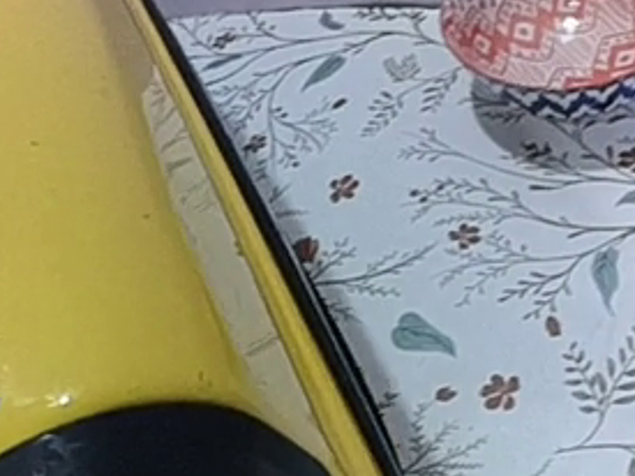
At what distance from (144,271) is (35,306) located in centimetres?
1.7

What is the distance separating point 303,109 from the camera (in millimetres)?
455

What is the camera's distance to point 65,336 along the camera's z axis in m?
0.106

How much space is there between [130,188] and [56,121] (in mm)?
24

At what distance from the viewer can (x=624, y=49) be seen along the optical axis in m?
0.378

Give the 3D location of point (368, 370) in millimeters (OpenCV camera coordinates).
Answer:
(22, 58, 343)

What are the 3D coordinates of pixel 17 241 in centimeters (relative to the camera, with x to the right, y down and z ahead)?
(-4.8, 0.0, 12.1)

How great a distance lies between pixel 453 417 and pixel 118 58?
214 mm

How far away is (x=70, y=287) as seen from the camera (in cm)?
11.3

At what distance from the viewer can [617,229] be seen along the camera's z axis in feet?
1.107

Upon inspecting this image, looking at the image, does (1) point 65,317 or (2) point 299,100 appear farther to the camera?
(2) point 299,100

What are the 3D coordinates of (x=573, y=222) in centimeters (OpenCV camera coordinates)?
(11.7, -0.9, 34.8)

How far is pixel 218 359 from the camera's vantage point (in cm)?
11.2

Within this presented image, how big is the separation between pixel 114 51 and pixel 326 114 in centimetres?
28.5

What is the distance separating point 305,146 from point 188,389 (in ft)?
1.119

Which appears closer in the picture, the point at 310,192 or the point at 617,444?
the point at 617,444

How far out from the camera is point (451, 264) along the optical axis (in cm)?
35.9

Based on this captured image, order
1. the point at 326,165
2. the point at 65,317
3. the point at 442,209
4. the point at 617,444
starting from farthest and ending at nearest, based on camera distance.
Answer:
the point at 326,165, the point at 442,209, the point at 617,444, the point at 65,317

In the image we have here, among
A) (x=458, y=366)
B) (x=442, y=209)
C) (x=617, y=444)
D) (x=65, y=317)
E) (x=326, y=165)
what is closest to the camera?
(x=65, y=317)

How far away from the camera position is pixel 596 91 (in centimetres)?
32.2

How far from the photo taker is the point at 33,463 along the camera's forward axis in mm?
94

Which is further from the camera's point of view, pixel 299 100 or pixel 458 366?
pixel 299 100

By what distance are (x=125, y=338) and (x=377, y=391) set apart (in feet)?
0.789
